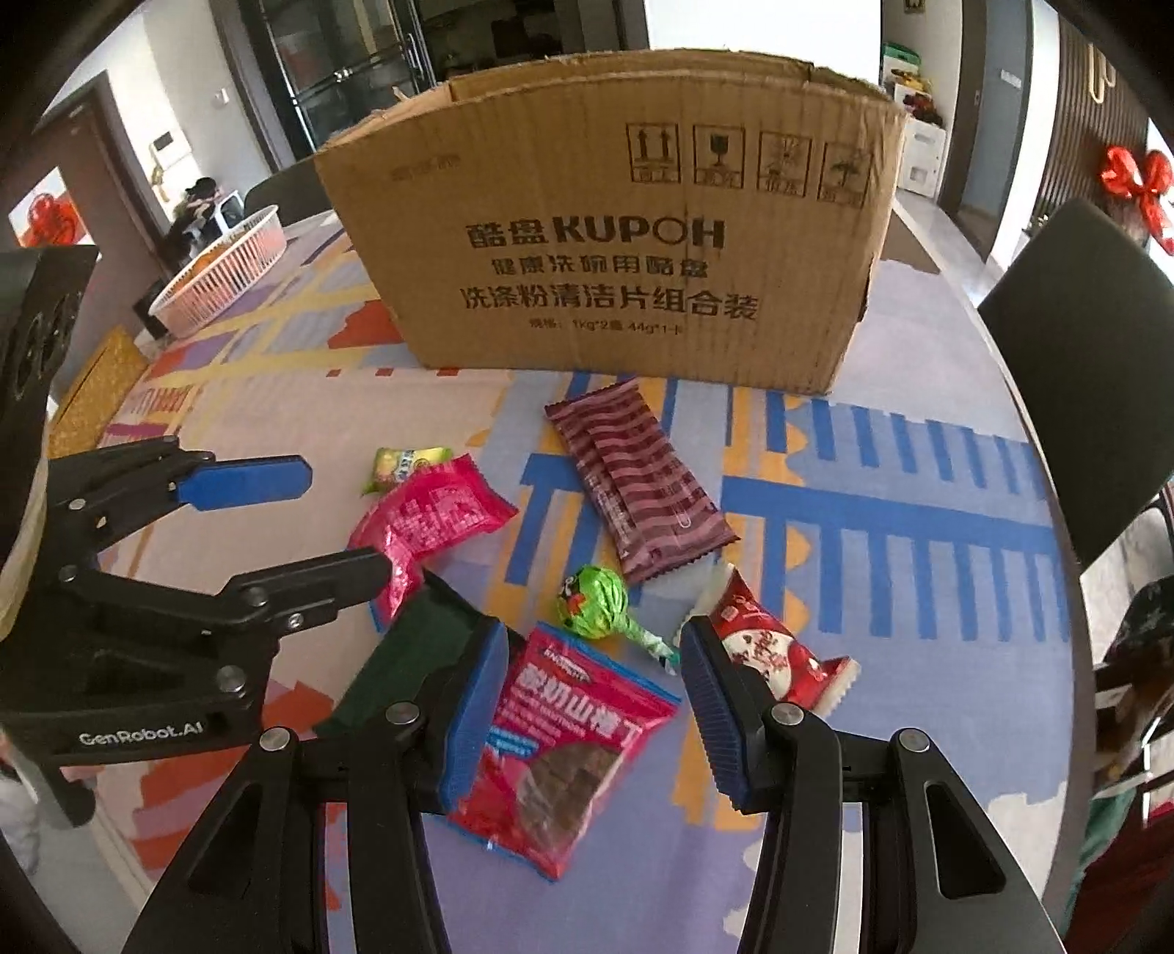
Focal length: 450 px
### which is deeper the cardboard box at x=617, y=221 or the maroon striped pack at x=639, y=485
The maroon striped pack.

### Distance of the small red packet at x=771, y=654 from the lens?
Around 13.1cm.

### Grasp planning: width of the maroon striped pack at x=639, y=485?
Around 4.1cm.

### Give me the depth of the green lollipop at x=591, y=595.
Around 14.6cm.

